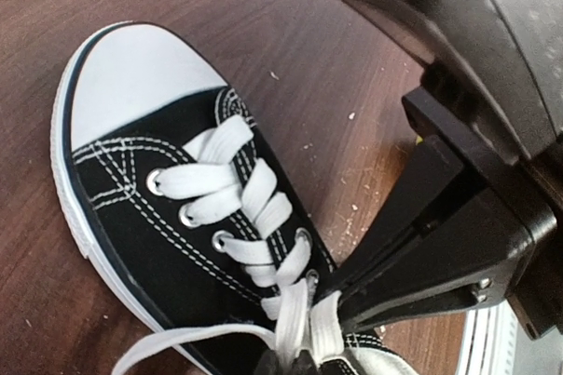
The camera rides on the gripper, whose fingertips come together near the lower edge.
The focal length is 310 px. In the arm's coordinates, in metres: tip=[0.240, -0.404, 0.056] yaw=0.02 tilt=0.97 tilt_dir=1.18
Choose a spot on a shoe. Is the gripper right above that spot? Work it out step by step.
Shoe: pixel (181, 206)
Going straight down, the gripper lands at: (235, 354)
Error right in the picture: about -0.037 m
Error up in the picture: about 0.053 m
Picture right, in the arm's axes = (cos(yaw), sin(yaw)) = (cos(0.02), sin(0.02)) = (1.000, 0.020)
Picture up, in the arm's axes = (-sin(yaw), cos(yaw)) = (-0.020, 1.000)
Move = error right * picture right + error up * picture up = -0.037 * (1.000, 0.020) + 0.053 * (-0.020, 1.000) = (-0.038, 0.052) m
Goal = tip + move = (0.240, -0.404) + (-0.038, 0.052) = (0.202, -0.352) m
Length of the move = sqrt((-0.038)^2 + 0.052^2) = 0.064 m
Lined up (within 0.02 m)? 0.064 >= 0.02, so no
